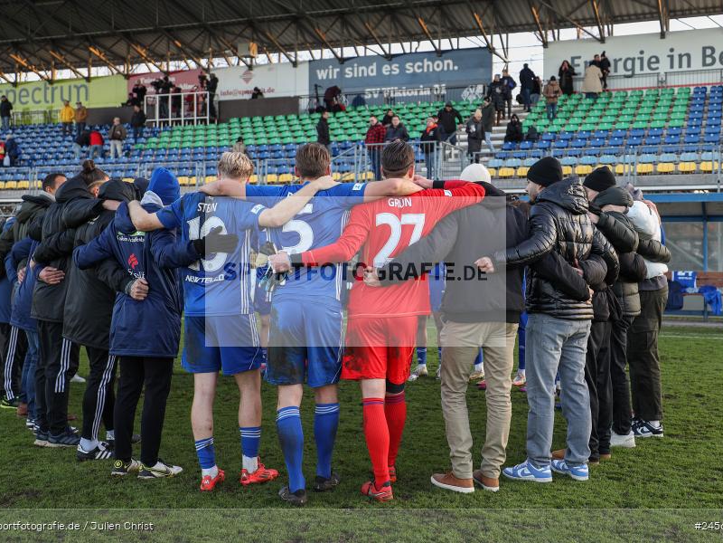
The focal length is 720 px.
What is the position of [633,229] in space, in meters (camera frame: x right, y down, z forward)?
(1.82, -0.28, 4.80)

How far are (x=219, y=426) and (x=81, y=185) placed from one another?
1992 mm

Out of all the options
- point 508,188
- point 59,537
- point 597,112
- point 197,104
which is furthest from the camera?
point 197,104

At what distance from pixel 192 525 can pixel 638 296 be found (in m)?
3.19

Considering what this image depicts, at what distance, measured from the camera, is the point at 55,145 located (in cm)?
2626

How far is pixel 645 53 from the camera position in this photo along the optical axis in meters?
23.7

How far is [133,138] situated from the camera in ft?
86.2

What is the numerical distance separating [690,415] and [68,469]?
458 centimetres

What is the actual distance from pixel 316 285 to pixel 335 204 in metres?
0.45

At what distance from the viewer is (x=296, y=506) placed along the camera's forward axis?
3634mm

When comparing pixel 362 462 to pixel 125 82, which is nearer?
pixel 362 462

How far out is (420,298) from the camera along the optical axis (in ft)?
12.6

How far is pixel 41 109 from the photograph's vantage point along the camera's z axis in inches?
1237

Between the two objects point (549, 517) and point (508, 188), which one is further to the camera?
point (508, 188)

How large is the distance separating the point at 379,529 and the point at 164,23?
29213 millimetres

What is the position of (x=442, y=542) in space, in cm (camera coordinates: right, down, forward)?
(36, 120, 319)

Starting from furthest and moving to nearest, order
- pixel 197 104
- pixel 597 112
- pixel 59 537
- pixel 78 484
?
pixel 197 104 → pixel 597 112 → pixel 78 484 → pixel 59 537

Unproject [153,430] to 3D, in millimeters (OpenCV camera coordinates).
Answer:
(-1176, 896, 4038)

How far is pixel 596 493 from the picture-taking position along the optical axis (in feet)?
12.8

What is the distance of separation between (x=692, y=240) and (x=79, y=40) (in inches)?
1039

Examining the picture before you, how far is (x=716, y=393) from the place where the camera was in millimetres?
6587

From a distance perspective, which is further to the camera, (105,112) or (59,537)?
(105,112)

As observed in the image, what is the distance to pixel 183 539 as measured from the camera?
319 centimetres
